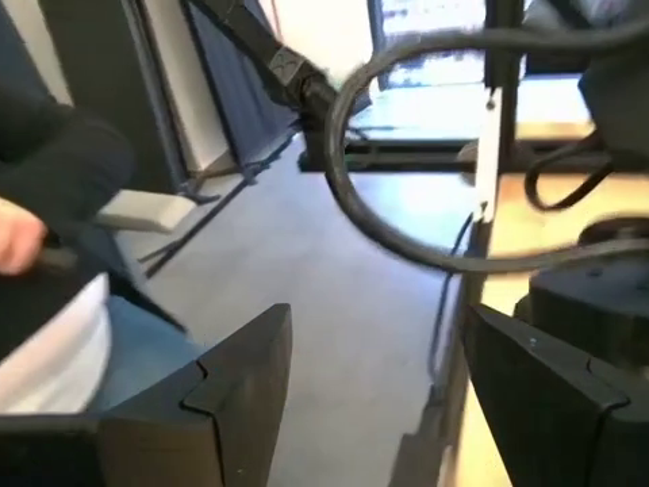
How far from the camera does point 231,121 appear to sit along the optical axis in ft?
8.78

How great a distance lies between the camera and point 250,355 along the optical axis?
0.251ft

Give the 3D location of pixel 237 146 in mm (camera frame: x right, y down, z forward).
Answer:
(-542, -606, 2758)

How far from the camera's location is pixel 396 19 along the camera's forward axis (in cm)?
329.1

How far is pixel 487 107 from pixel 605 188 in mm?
162

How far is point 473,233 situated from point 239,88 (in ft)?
8.15

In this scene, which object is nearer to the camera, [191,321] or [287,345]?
[287,345]

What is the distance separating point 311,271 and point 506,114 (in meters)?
1.40

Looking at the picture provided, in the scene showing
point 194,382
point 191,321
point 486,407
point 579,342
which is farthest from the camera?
point 191,321

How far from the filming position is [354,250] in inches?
75.43

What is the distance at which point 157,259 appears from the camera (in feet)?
7.24

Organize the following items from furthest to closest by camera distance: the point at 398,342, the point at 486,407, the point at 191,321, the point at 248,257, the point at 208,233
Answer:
the point at 208,233, the point at 248,257, the point at 191,321, the point at 398,342, the point at 486,407

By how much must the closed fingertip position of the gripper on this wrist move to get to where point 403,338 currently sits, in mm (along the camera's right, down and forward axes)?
(251, 300, 1342)

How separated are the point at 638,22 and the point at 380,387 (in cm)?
128.9

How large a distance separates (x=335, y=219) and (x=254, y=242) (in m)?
0.41

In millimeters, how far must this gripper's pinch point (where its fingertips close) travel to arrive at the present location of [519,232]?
392

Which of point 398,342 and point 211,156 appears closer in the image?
point 398,342

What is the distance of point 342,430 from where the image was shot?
1216 millimetres

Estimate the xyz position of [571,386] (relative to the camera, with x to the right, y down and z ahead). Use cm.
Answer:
(3.7, 2.1, 6.3)

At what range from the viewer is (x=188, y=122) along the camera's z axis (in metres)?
2.70

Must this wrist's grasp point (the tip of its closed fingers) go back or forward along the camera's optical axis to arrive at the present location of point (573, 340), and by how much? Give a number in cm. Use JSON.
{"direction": "forward", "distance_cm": 4.3}

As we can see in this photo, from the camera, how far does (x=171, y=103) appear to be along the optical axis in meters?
2.55

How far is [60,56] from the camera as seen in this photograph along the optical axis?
243.2 cm

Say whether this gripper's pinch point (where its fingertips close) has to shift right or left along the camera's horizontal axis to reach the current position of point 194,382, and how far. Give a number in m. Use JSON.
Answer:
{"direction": "left", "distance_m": 0.035}

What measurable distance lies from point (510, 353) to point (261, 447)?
0.05 metres

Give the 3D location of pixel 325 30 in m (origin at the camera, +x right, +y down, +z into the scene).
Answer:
(0.009, -1.658, 3.388)

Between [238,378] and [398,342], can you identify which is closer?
[238,378]
